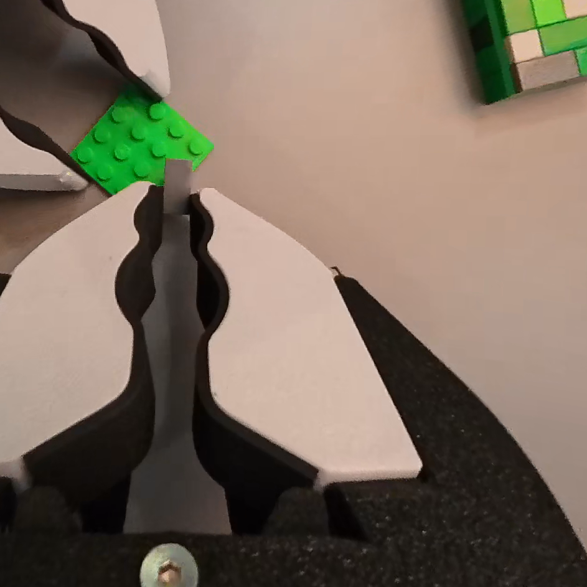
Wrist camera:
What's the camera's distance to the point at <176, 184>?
Approximately 0.135 m.
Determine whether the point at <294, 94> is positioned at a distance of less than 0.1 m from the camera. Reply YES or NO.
NO
